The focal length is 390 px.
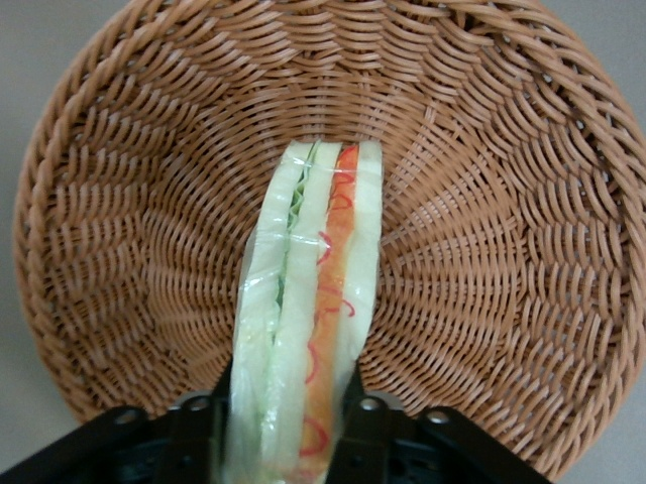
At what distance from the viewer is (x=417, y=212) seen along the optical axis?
0.682 feet

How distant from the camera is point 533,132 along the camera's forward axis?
0.173 m

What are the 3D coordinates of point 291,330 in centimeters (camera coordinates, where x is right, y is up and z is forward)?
(-1.2, -2.8, 13.3)

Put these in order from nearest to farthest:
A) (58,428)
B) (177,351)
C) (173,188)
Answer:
(173,188), (177,351), (58,428)

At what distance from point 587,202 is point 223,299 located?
0.621 ft

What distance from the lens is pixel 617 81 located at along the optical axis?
19.3cm

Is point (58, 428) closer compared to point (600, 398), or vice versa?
point (600, 398)

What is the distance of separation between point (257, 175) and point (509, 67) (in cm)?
12.7

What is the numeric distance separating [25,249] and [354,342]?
0.528 ft

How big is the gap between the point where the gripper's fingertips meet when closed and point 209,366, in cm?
9.7

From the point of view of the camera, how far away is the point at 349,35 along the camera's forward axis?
17.3 cm

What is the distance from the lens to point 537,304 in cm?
20.8

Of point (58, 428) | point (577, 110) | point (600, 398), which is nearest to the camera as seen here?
point (577, 110)

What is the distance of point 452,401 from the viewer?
23.0 centimetres

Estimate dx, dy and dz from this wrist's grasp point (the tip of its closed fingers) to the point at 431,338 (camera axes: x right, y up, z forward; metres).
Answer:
(0.073, 0.000, 0.060)

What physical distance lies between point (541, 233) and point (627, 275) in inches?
1.64

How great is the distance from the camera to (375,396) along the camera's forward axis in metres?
0.121

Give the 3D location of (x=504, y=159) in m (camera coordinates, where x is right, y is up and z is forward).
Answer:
(0.089, 0.044, 0.195)

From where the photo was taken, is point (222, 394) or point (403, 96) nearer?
point (222, 394)

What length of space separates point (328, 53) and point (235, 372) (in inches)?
5.80

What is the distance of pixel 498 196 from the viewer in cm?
20.2

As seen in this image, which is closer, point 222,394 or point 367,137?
point 222,394

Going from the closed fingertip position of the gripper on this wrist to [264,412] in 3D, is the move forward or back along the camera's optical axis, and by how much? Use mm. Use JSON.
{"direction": "back", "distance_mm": 40}

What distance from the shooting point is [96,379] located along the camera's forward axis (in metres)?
0.209

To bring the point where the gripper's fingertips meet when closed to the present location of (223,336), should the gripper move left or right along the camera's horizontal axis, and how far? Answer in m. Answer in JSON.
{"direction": "left", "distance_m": 0.048}

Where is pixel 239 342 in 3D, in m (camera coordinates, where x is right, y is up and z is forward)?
(-0.029, -0.032, 0.132)

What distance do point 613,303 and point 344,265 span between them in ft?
0.410
